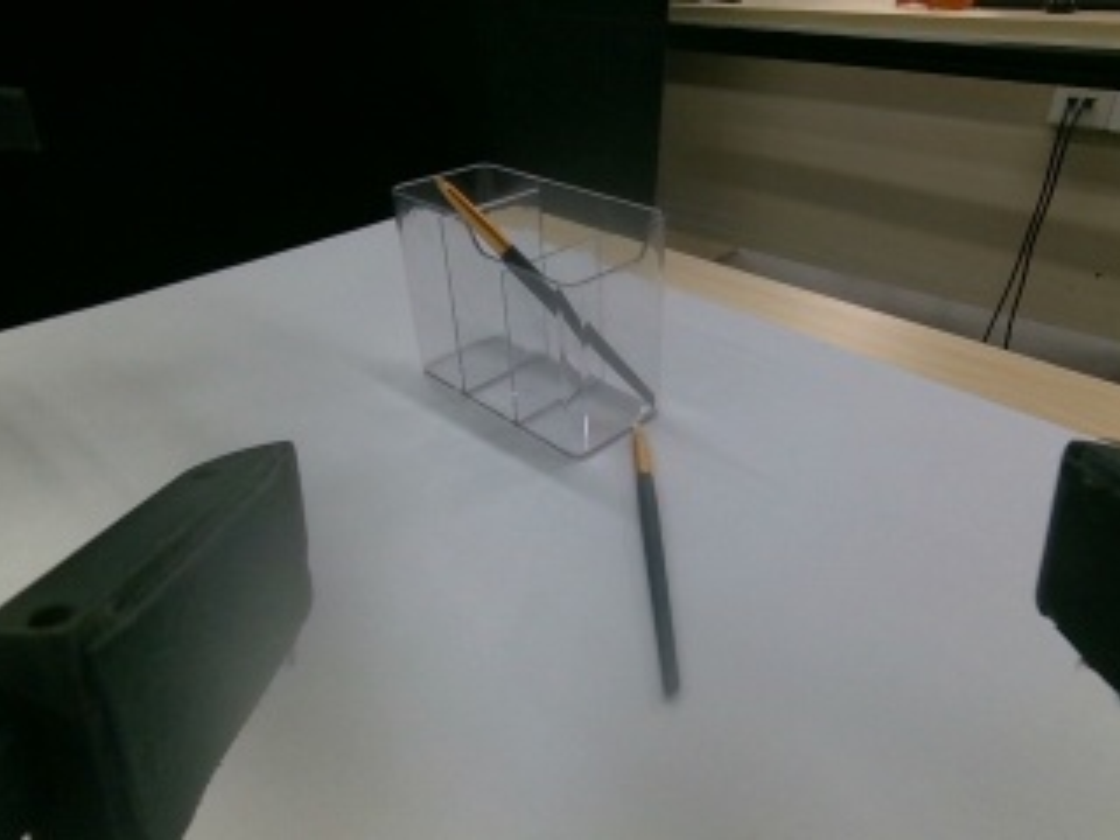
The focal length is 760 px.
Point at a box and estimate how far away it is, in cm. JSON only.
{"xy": [537, 313], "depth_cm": 31.4}
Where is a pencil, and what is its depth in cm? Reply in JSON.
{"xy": [642, 439], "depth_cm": 34.6}
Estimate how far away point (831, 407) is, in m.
0.374
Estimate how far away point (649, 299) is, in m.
0.333
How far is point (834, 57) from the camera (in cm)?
119.2
